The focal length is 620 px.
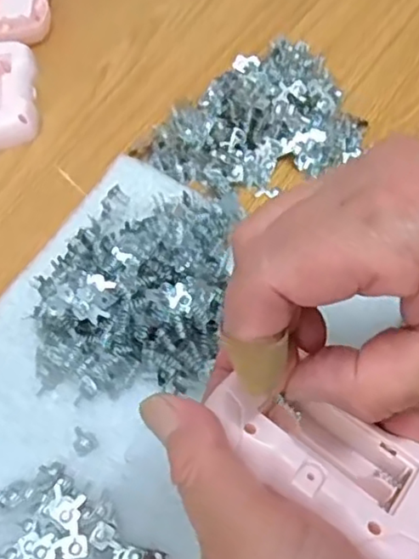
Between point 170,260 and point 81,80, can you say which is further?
point 81,80

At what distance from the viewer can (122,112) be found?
409mm

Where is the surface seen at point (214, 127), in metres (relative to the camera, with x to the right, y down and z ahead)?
(0.003, -0.092, 0.378)

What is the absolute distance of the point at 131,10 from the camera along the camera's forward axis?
1.524 ft

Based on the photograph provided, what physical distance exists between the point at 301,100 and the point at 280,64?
0.129ft

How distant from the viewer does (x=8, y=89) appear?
415mm

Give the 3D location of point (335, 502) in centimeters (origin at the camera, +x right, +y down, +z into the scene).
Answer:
(3.9, 6.9, 19.1)

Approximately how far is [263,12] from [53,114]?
0.173m

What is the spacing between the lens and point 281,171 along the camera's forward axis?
1.204 feet

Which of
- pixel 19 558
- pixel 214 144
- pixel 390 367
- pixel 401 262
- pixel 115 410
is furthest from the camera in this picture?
pixel 214 144

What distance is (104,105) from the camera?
414 mm

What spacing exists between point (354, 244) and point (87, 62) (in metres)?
0.339

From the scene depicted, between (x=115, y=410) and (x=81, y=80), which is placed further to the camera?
(x=81, y=80)

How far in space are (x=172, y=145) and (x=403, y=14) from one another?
204 mm

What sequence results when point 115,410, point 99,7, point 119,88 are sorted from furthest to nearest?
point 99,7 > point 119,88 > point 115,410

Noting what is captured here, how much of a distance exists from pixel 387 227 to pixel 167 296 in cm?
15.0

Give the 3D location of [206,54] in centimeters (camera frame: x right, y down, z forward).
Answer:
(-0.2, -15.5, 43.4)

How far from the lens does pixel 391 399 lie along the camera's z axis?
18.5 cm

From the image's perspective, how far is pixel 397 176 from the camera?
6.56 inches

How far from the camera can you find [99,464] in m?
0.279

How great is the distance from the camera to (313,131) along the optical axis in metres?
0.371

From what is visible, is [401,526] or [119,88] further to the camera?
[119,88]

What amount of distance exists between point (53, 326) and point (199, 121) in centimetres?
16.0
